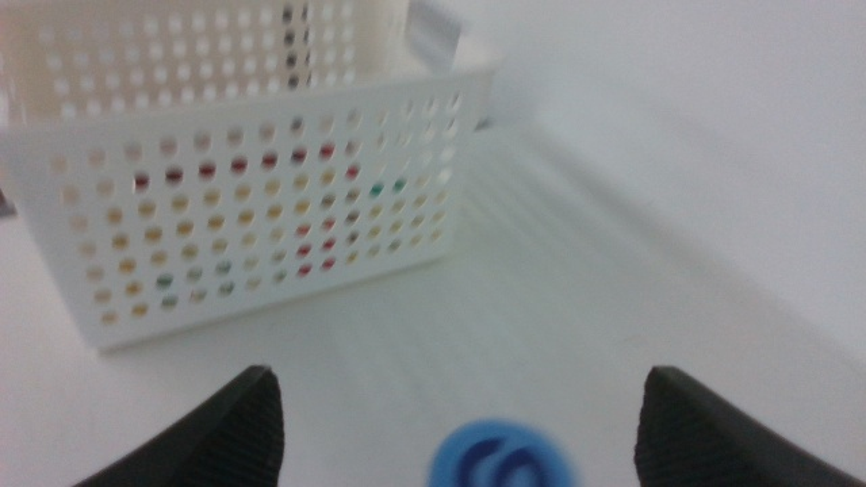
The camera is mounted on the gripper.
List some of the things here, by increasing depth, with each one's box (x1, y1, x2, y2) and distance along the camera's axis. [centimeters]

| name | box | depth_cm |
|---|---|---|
| white perforated plastic basket | [0, 0, 494, 348] | 29.8 |
| blue bottle cap | [429, 419, 574, 487] | 31.8 |

